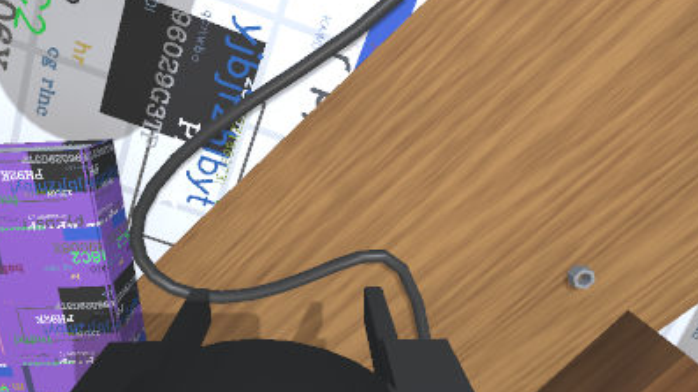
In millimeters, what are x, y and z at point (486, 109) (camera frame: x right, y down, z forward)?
(59, -39, 177)

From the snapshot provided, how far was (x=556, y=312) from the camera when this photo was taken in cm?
21.5

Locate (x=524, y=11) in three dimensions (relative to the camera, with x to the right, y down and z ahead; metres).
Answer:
(0.072, -0.078, 0.165)

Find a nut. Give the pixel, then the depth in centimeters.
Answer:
(584, 278), 20.8 centimeters

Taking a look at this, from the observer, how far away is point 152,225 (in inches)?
7.08

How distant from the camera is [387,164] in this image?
18.1 cm

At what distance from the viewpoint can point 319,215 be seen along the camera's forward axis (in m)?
0.185

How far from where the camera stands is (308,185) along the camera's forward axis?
0.180 meters

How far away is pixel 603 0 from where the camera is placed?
0.168m

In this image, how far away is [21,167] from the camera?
5.57 inches

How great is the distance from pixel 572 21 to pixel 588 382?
6.71 inches

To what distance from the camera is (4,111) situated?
156 millimetres
